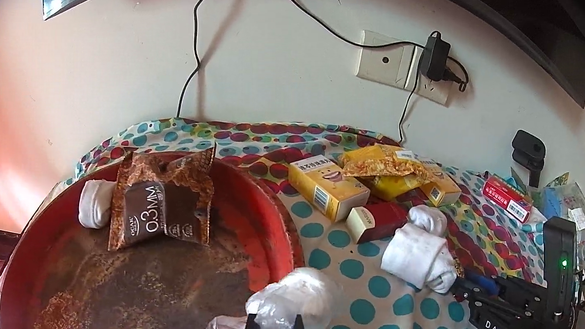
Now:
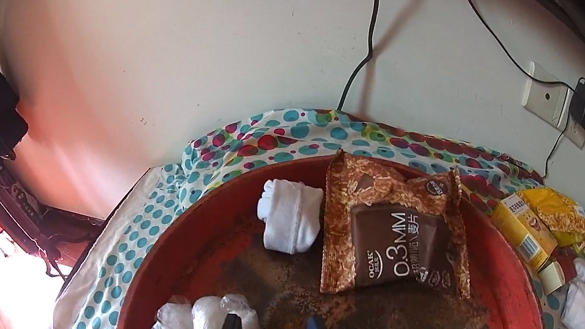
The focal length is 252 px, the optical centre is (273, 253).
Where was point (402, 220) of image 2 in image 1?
[153, 191]
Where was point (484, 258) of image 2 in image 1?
[254, 213]
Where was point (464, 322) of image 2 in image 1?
[218, 266]
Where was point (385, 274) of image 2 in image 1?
[141, 232]
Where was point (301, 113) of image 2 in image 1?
[149, 124]
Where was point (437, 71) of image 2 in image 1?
[258, 65]
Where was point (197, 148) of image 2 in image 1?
[82, 163]
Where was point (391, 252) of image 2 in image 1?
[144, 215]
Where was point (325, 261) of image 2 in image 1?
[111, 229]
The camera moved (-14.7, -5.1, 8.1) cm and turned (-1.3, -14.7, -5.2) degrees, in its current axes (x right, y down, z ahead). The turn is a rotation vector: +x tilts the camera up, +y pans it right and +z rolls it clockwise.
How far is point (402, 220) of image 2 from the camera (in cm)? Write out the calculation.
In image 1: (153, 191)
Lens distortion: too large to triangulate
Depth by eye ≈ 16.6 cm
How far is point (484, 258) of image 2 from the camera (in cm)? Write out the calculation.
In image 1: (254, 213)
Lens distortion: too large to triangulate
Depth by eye ≈ 17.5 cm
